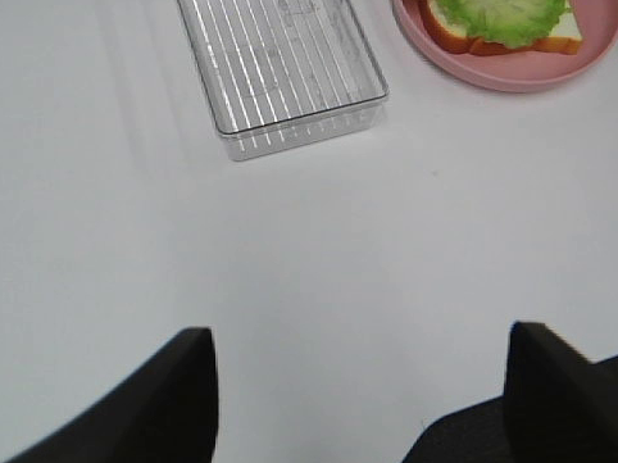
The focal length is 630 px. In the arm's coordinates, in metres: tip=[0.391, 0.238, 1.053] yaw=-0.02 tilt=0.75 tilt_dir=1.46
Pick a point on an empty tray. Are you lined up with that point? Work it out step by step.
Empty tray: pixel (368, 77)
Spot straight below the gripper: (302, 432)
Offset right in the picture ≈ 0.040 m
Offset up in the picture ≈ 0.265 m
Picture right, in the arm's axes = (cos(yaw), sin(yaw)) = (cos(-0.02), sin(-0.02)) = (1.000, -0.020)
Picture up, in the arm's axes = (-sin(yaw), cos(yaw)) = (0.020, 1.000)
Move = offset right * picture right + offset up * picture up = 0.040 * (1.000, -0.020) + 0.265 * (0.020, 1.000) = (0.045, 0.264) m
Target = tip + move = (0.391, 0.238) + (0.045, 0.264) = (0.436, 0.502) m
Length of the move = sqrt(0.045^2 + 0.264^2) = 0.268 m
Lined up (within 0.02 m)? 0.268 >= 0.02, so no
